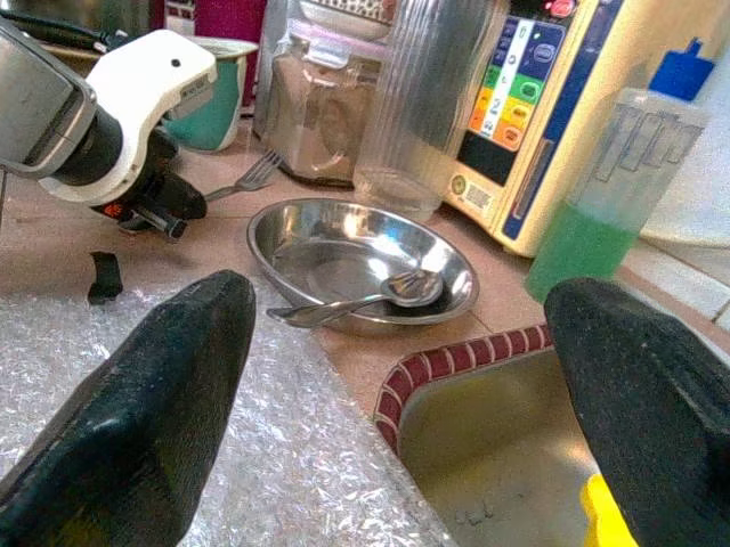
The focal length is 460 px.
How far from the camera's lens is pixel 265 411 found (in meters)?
0.194

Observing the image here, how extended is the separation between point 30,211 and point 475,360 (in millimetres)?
322

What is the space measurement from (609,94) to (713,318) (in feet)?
0.861

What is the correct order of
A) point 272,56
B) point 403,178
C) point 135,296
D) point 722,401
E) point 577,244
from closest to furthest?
1. point 722,401
2. point 135,296
3. point 577,244
4. point 403,178
5. point 272,56

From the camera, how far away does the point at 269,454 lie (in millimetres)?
177

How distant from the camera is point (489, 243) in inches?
18.37

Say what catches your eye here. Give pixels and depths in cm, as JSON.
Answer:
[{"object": "steel bowl", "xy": [359, 261], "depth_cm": 36.4}]

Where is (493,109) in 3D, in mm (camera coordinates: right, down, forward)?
(118, -146, 419)

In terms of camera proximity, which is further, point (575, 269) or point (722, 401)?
point (575, 269)

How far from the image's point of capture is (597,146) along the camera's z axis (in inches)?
13.26

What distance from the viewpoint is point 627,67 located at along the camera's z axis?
333 mm

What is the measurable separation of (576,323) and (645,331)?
1.7 centimetres

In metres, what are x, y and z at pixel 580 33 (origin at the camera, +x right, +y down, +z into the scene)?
(0.164, -0.179, 0.345)

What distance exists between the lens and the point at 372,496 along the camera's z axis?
17.1cm

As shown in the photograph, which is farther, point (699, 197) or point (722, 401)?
point (699, 197)

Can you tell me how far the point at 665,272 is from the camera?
47.6 centimetres

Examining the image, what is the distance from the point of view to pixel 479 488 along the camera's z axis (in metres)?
0.385

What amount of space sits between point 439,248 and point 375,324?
12.3 cm
